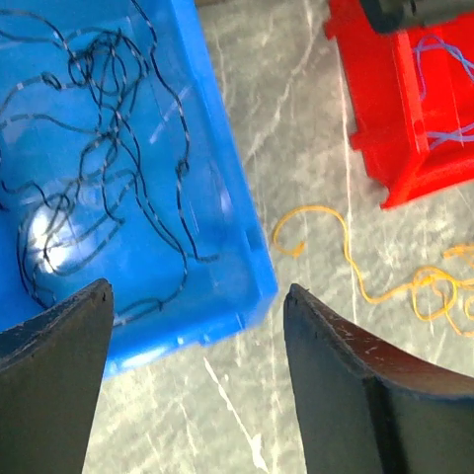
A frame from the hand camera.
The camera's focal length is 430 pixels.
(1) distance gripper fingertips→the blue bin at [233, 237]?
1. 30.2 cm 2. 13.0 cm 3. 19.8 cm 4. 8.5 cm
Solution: 4.
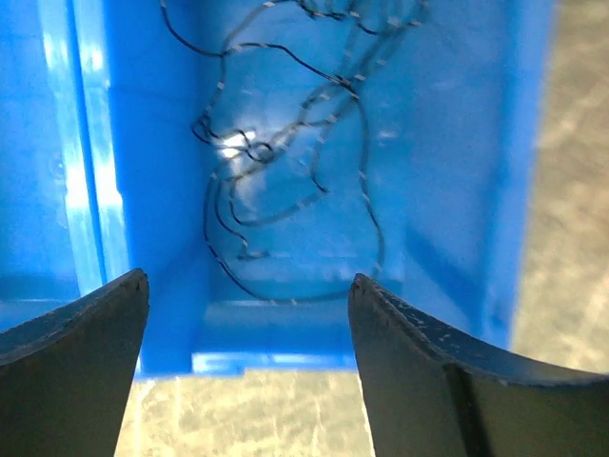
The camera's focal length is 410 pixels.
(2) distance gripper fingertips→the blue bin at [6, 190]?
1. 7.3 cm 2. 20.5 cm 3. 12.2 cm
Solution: 2.
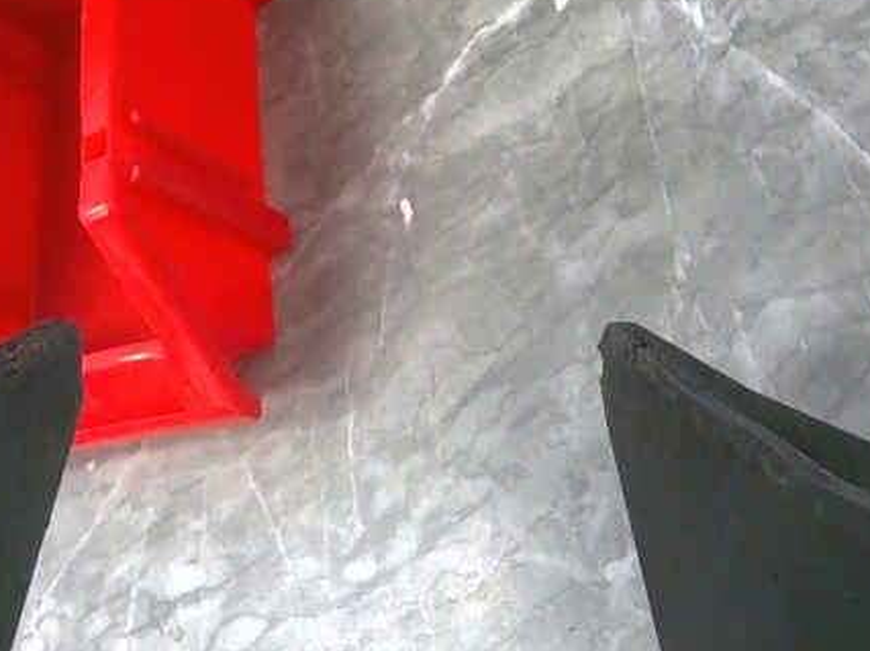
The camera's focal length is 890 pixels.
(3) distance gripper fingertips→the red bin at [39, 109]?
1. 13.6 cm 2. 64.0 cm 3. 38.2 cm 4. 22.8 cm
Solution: 4.
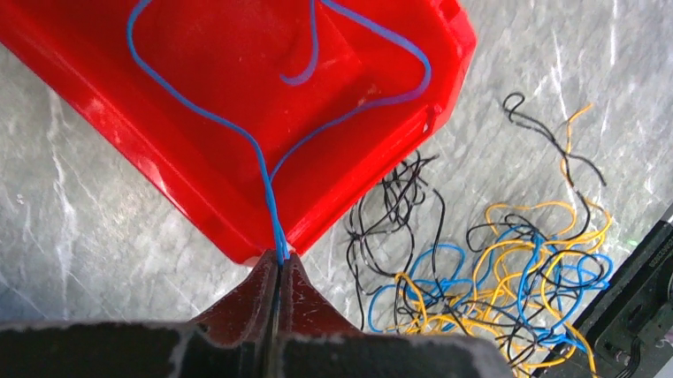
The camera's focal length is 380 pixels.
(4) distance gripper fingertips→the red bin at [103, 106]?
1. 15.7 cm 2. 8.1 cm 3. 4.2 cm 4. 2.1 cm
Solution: 2.
